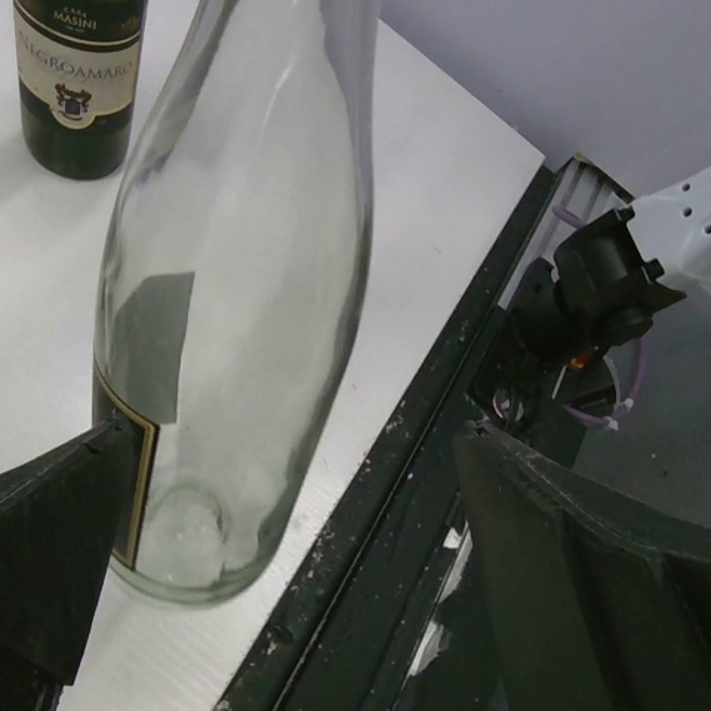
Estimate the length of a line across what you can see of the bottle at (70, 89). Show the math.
Actual span ≈ 7.1 cm
Opposite edges: (19, 89), (134, 89)
Span in pixels = 134 - 19 = 115 px
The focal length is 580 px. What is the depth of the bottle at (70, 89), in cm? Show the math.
Depth = focal length × actual span / span in pixels = 580 × 7.1 / 115 = 35.8 cm
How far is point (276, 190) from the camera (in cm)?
13.5
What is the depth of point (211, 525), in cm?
19.8
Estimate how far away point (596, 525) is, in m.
0.081
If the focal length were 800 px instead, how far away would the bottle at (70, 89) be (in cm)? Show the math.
Depth = focal length × actual span / span in pixels = 800 × 7.1 / 115 = 49.4 cm
